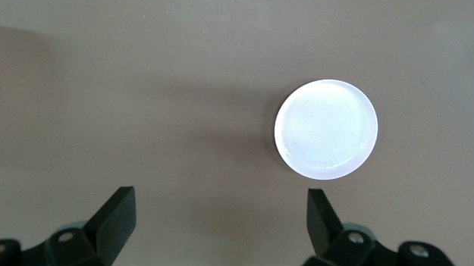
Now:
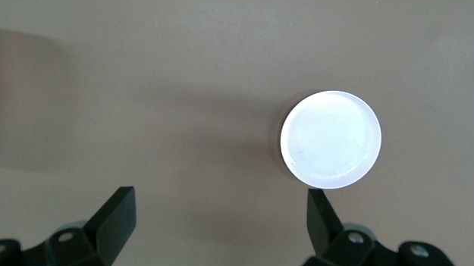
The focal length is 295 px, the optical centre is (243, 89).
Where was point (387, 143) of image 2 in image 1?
[384, 132]
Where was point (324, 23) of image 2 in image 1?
[318, 9]
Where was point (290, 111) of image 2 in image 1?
[284, 101]
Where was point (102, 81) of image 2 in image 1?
[90, 75]
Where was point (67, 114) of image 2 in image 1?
[56, 110]
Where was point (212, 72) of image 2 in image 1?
[203, 63]
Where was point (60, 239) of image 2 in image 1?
on the gripper
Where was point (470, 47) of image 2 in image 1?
[469, 31]
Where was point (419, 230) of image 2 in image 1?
[417, 219]
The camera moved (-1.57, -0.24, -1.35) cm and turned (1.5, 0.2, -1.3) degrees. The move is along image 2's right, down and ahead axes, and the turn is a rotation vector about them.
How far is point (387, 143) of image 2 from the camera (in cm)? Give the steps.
Same point in image 1: (384, 132)
Lens distortion: small
Corrected for the turn = (384, 132) rotated by (-1.5, -0.2, 1.3) degrees = (382, 143)
Disparity in x = 382 - 387 = -5 px, too small to triangulate
Depth by eye ~ 55.7 cm
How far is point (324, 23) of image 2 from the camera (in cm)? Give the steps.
Same point in image 1: (318, 9)
Lens distortion: small
Corrected for the turn = (318, 9) rotated by (-1.5, -0.2, 1.3) degrees = (318, 19)
Disparity in x = 318 - 324 = -6 px, too small to triangulate
Depth by eye ~ 53.1 cm
